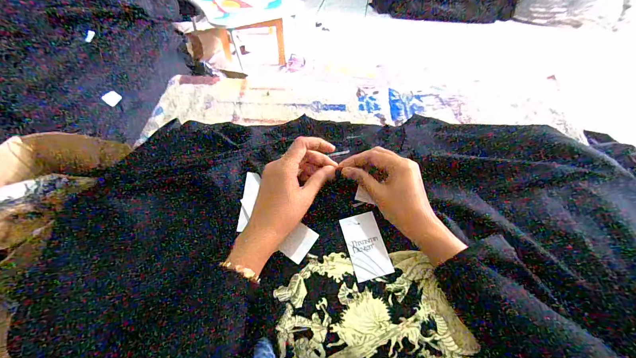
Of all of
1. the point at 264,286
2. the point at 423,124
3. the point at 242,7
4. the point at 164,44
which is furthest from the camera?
the point at 242,7

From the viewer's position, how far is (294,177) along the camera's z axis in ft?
1.15

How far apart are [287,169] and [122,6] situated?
30.96 inches

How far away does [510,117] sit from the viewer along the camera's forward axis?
52.5 cm

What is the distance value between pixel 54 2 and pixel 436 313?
0.91m

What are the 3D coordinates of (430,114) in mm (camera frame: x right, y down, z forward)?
(194, -112, 528)

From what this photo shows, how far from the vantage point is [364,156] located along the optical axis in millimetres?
371

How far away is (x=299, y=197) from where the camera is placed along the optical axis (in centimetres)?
35.8

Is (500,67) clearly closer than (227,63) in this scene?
No

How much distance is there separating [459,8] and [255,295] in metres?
2.09

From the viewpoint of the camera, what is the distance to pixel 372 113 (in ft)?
1.74

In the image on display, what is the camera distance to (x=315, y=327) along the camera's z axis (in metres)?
0.33

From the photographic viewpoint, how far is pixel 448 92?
4.131ft

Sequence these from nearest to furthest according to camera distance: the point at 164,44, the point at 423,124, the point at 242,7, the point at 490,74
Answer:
1. the point at 423,124
2. the point at 164,44
3. the point at 242,7
4. the point at 490,74

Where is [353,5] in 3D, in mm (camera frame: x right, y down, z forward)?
(230, -1131, 1993)

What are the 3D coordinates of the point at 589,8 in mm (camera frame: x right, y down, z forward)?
(1410, -883, 1582)

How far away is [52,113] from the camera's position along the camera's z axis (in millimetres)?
631

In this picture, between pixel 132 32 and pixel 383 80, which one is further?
pixel 383 80

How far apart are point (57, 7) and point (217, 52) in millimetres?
663

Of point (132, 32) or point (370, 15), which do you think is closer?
point (132, 32)

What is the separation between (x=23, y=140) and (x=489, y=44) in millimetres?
1894

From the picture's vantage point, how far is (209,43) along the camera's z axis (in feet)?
4.76

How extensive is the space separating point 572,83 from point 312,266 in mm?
1444
